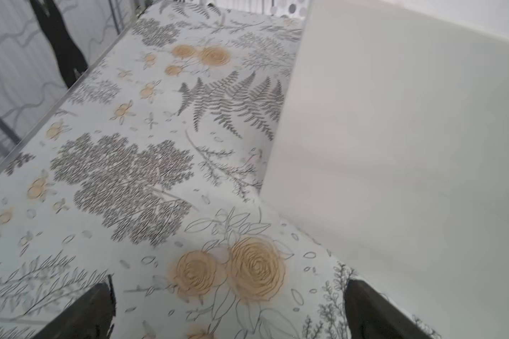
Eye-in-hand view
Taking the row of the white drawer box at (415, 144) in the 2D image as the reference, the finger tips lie below it.
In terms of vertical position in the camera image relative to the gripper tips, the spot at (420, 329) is further down.
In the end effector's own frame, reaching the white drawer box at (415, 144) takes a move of 2.8 inches right, 2.0 inches up and 0.8 inches forward.
